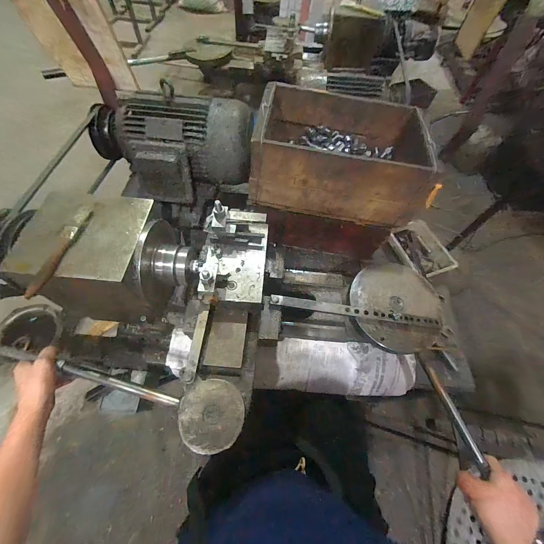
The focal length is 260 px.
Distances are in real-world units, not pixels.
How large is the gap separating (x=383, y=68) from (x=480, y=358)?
1565 mm

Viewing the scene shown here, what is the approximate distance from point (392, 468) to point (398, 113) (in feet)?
4.435

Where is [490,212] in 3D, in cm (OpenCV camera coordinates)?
(119.6, -32.7, 143.7)

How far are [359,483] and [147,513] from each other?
100.0 centimetres

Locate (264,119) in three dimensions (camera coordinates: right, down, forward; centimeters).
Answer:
(-1.4, -29.5, 50.5)

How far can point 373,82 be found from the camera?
796mm

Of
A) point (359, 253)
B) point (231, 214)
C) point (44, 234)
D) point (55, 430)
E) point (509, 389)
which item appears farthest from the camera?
point (509, 389)

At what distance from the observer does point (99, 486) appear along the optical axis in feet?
3.442

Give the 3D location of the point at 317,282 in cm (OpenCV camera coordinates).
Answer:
(10.2, 2.2, 58.2)

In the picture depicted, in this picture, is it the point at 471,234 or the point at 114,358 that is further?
the point at 471,234

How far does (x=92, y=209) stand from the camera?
0.420 meters

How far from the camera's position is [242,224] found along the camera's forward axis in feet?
1.764

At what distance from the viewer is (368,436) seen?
118.8 cm

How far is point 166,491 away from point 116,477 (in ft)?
0.699

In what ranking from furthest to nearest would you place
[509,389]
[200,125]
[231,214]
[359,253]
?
[509,389] → [359,253] → [200,125] → [231,214]

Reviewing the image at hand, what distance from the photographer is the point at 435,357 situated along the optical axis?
25.11 inches

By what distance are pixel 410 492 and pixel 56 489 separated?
56.31 inches

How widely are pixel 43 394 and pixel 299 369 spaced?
1.522 ft

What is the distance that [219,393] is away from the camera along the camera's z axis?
0.418m

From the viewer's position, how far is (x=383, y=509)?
108.2 cm

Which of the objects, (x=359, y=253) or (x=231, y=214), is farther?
(x=359, y=253)

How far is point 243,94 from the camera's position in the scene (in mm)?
1112

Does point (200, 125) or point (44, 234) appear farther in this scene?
point (200, 125)
